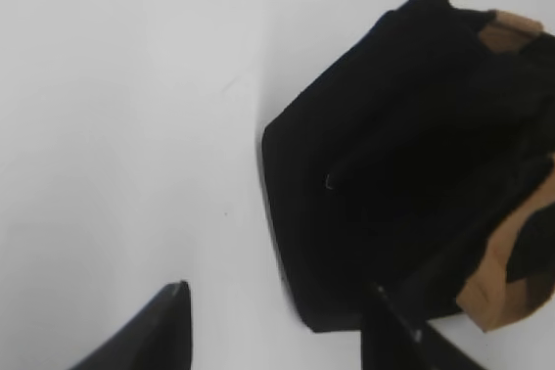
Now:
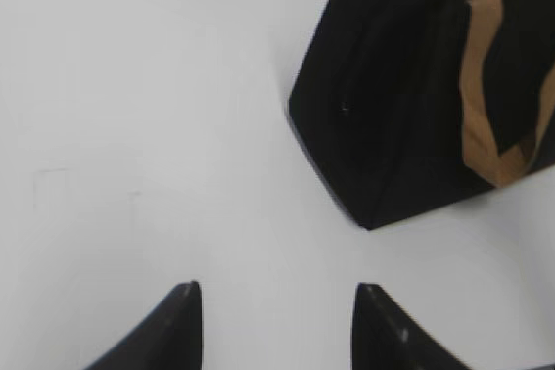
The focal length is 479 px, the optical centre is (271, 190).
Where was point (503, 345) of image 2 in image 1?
out of view
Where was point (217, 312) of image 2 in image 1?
out of view
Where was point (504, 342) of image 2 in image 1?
out of view
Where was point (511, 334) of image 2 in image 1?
out of view
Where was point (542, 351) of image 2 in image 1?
out of view
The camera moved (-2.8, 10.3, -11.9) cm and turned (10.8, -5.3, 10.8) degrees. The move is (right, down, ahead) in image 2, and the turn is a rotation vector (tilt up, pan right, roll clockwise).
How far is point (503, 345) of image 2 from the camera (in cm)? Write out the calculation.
Match in image 1: out of view, so can't triangulate
Depth by eye ≈ 31.0 cm
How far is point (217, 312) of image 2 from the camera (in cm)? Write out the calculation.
Match in image 1: out of view, so can't triangulate
Depth by eye ≈ 28.8 cm
